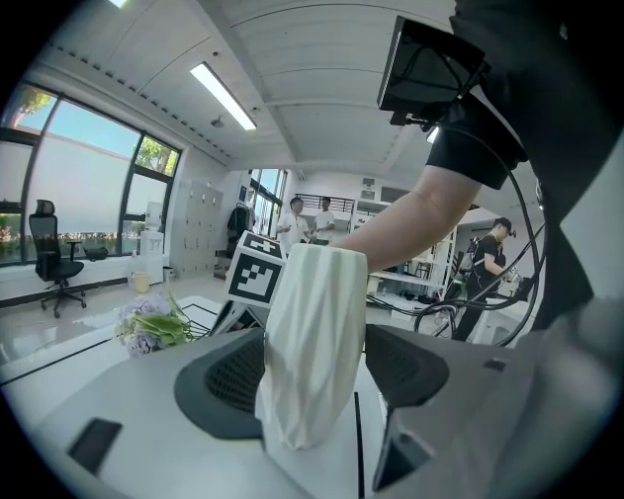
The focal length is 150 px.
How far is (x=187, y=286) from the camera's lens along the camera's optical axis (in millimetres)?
1938

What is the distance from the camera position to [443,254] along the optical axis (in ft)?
7.675

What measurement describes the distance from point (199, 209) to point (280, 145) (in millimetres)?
1980

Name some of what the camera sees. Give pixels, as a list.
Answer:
- vase [312, 342]

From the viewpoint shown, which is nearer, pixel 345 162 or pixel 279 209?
pixel 345 162

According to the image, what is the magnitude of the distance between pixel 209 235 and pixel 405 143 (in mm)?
3819

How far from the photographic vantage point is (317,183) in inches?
175.93

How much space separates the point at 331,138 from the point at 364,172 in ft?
3.032

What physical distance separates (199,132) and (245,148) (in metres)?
1.019

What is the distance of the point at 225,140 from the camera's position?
2.394 meters

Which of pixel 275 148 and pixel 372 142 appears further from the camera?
pixel 275 148

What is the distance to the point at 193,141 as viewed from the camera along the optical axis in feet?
6.713

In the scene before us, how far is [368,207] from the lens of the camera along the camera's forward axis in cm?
247.9

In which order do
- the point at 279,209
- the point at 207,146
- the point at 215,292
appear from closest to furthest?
the point at 215,292 → the point at 207,146 → the point at 279,209

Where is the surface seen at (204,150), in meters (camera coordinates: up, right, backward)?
(2.068, -2.242, -2.372)

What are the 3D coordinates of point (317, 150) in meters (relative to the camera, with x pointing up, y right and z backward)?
(1.959, 0.115, -2.635)

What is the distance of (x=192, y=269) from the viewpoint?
2.348 metres

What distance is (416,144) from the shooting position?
179.4 centimetres
